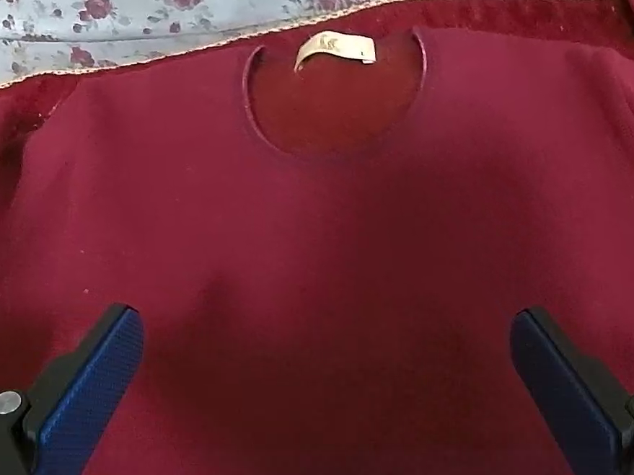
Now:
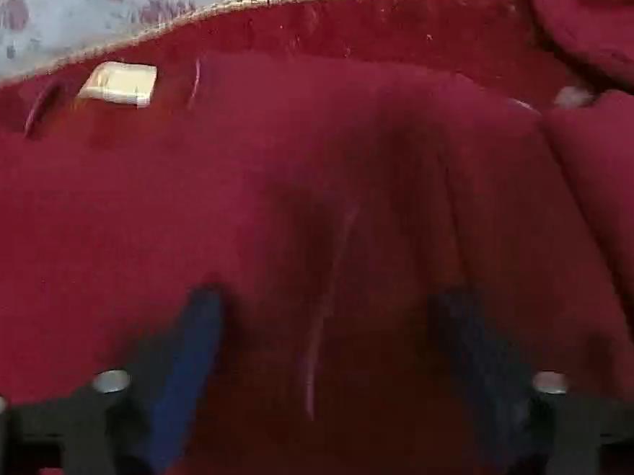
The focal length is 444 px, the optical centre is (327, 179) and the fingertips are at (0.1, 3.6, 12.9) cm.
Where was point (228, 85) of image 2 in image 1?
[449, 53]
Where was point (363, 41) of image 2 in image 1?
[518, 28]
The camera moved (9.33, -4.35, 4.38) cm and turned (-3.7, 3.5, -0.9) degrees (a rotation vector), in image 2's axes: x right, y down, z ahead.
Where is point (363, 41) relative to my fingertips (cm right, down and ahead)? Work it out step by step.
Match in image 1: (518, 28)
Lens distortion: too large to triangulate
Depth ~ 21.7 cm
Right of the camera ~ 1.9 cm
Down from the camera ~ -7.0 cm
From the fingertips = (right, down, depth) - fingertips = (1.9, -7.0, 21.7) - (0.1, 3.6, 12.9) = (1.8, -10.6, 8.8) cm
If I closed now, would that point be between the fingertips? no
